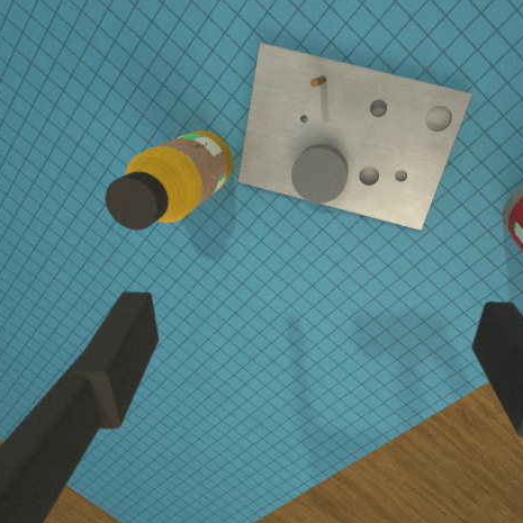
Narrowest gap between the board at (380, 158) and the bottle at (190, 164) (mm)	8
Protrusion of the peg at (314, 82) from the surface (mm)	45
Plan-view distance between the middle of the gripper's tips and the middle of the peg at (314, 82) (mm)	63
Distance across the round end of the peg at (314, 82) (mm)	5
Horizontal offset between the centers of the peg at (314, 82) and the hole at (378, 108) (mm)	41
